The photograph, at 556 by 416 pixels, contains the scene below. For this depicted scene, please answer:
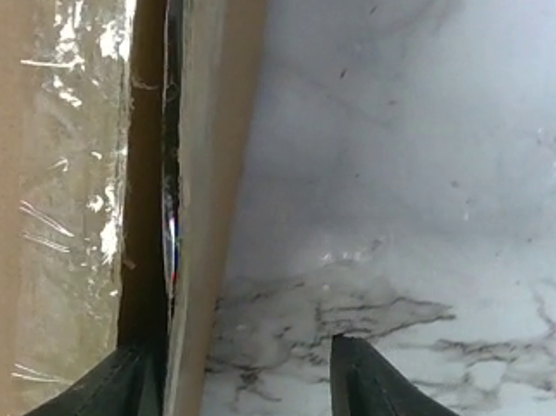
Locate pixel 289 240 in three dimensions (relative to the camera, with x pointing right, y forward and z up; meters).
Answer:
(0.003, 0.193, -0.010)

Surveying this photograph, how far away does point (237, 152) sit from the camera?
7.19 inches

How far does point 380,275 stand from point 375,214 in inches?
0.70

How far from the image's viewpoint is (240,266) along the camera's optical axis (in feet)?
0.656

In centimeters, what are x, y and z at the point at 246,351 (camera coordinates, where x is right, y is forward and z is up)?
(-1.0, 20.9, -4.5)

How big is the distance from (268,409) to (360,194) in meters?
0.079

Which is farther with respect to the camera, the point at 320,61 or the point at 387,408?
the point at 320,61

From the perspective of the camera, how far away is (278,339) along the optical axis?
0.204 meters

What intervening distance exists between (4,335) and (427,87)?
0.464 ft

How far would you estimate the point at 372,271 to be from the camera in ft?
0.620

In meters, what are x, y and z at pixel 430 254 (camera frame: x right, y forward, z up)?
(0.041, 0.183, -0.013)

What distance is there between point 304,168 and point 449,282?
50mm

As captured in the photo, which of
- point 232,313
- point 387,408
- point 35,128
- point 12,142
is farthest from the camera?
point 232,313

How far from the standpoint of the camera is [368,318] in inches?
7.61

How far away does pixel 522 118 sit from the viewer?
16.6 cm

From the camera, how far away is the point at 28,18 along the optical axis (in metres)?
0.177

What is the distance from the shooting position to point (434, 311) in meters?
0.187

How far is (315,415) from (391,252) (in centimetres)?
6.1

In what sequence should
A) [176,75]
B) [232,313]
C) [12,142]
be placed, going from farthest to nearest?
[232,313], [12,142], [176,75]

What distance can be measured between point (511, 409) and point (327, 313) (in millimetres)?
60

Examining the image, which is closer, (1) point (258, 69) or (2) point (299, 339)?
(1) point (258, 69)

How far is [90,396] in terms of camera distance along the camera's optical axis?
0.105 m

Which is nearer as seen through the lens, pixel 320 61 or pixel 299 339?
pixel 320 61
